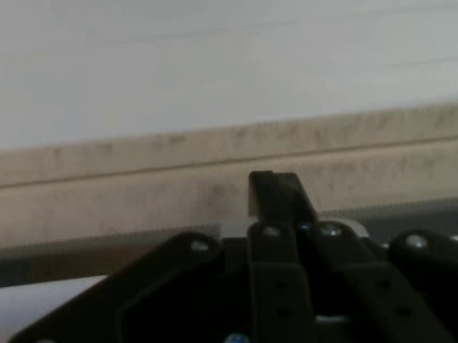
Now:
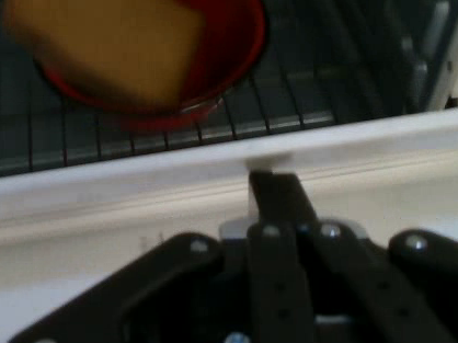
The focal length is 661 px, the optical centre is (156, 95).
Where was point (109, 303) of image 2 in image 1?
on the gripper
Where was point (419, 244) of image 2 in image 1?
on the gripper
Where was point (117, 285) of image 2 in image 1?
on the gripper
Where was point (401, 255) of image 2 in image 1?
on the gripper
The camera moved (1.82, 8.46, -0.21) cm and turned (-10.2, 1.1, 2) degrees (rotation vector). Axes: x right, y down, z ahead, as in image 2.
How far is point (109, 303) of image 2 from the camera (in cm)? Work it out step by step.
In image 1: it moves with the camera, so can't triangulate
Estimated depth ≈ 11.5 cm
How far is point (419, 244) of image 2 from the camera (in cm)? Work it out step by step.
In image 1: it moves with the camera, so can't triangulate
Estimated depth ≈ 13.4 cm
